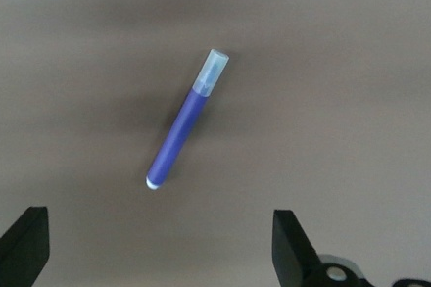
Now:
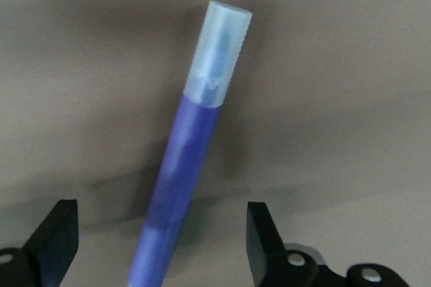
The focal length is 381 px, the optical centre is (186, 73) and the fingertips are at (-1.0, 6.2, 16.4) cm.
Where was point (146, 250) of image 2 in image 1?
[162, 157]
